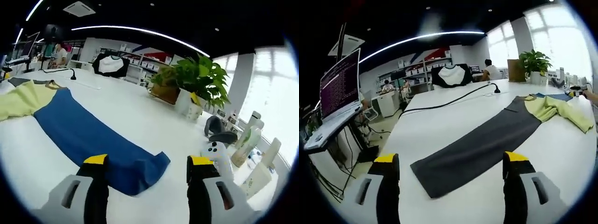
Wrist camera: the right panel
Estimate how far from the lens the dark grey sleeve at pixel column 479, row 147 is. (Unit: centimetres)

About 17.6 centimetres

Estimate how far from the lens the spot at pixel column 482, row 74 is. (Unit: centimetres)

About 291.2 centimetres

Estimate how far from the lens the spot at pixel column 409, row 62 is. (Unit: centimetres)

About 439.2 centimetres

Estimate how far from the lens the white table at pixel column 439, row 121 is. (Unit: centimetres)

About 31.5 centimetres

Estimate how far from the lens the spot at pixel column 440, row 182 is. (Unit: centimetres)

About 11.7 centimetres

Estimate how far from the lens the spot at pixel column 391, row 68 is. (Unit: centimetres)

About 422.3 centimetres

